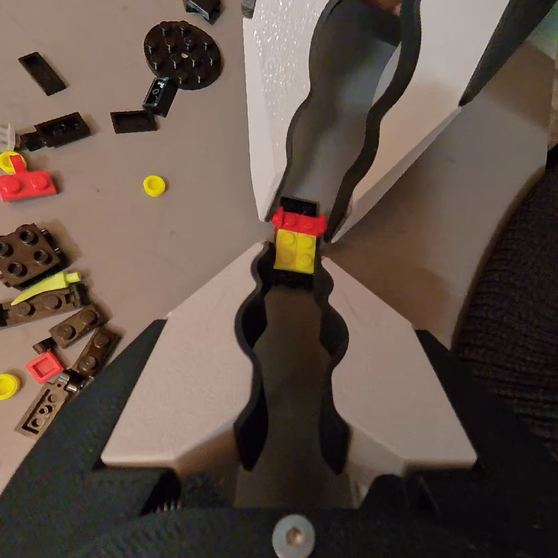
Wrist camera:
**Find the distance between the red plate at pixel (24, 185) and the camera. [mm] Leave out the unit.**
134

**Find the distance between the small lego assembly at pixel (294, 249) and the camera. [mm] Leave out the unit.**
146

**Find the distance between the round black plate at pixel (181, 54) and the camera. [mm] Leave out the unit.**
164

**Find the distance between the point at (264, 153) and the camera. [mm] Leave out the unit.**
127

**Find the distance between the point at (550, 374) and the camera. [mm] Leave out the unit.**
122

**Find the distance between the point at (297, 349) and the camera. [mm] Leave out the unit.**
146

